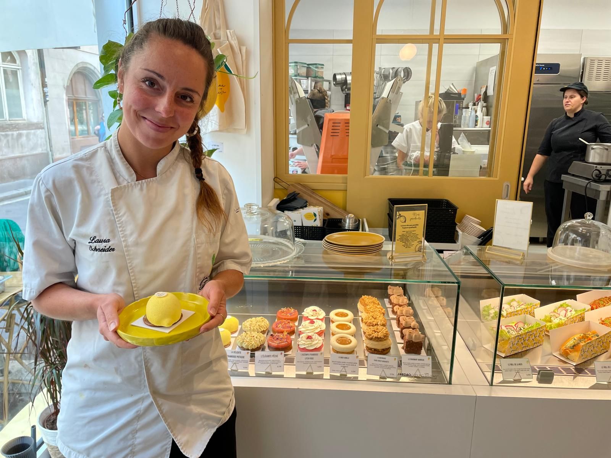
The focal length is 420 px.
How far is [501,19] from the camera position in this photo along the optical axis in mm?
3492

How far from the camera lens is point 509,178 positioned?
3.71 meters

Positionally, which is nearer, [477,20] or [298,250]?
[298,250]

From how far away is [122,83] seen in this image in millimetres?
1019

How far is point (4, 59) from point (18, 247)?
33.8 inches

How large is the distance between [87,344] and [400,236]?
1160 millimetres

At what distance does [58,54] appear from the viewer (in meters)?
2.30

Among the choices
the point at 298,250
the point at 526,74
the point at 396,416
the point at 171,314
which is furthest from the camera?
the point at 526,74

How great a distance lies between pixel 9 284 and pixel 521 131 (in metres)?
3.78

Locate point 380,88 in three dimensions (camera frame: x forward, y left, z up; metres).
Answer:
(3.70, -0.66, 1.24)

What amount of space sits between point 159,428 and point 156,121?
0.78 meters

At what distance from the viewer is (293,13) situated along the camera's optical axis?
363 centimetres

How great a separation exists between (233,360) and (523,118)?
3251 mm

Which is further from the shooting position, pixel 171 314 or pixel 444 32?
pixel 444 32

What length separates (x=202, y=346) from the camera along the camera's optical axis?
3.76 ft

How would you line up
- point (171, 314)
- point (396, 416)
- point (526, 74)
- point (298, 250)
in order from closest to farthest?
point (171, 314)
point (396, 416)
point (298, 250)
point (526, 74)

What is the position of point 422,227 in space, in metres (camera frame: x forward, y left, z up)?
(1.71, -0.48, 0.01)

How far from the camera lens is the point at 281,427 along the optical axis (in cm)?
155

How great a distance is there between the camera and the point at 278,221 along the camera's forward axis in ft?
7.43

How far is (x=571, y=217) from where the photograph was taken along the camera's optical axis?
12.7 feet

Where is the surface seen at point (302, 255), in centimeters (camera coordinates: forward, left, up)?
(183, 1, -11)

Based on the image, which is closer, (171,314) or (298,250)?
(171,314)

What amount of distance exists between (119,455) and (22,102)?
67.9 inches
